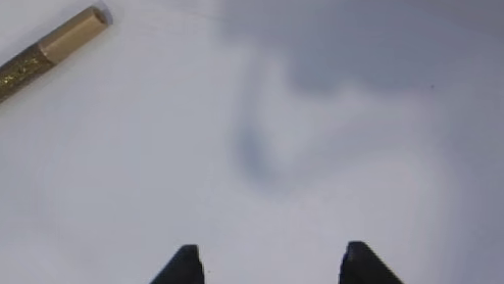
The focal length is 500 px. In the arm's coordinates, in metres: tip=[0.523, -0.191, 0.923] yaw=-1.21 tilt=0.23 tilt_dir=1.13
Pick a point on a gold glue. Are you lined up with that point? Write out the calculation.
Gold glue: pixel (20, 68)
Spot straight below the gripper: (305, 136)
Offset right in the image ≈ -0.139 m
Offset up in the image ≈ 0.031 m
Image right, in the arm's axes = (cos(yaw), sin(yaw)) = (cos(-1.21), sin(-1.21)) = (0.353, -0.936)
Image up, in the arm's axes = (-sin(yaw), cos(yaw)) = (0.936, 0.353)
Move = offset right × image right + offset up × image up = -0.139 × (0.353, -0.936) + 0.031 × (0.936, 0.353) = (-0.020, 0.141) m
New position = tip + move = (0.523, -0.191) + (-0.020, 0.141) = (0.503, -0.050) m
Length of the move = √((-0.020)² + 0.141²) = 0.142 m
Lined up (within 0.02 m)? 0.142 ≥ 0.02, so no
